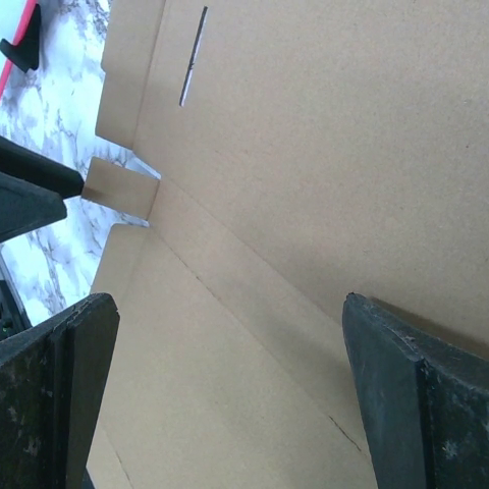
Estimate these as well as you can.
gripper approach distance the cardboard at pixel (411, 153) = 2.9 cm
